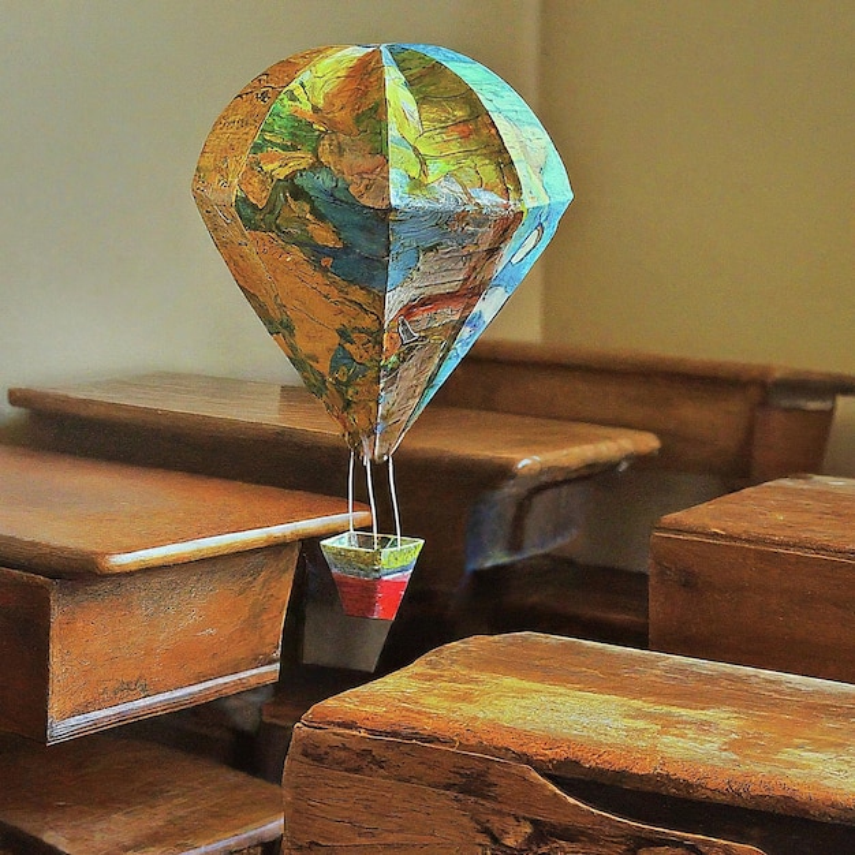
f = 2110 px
For the balloon basket at column 370, row 571, the width is 0.06 m.
At full length, the white suspension string at column 372, row 499 measures close to 0.06 m.
Width-wise, the paper hot air balloon at column 379, row 220 comes in at 0.26 m.
In this image, the depth of the paper hot air balloon at column 379, row 220 is roughly 1.27 m.
Comparing the wooden desk at column 299, row 445 and the balloon basket at column 370, row 571, the smaller distance from the camera belongs to the balloon basket.
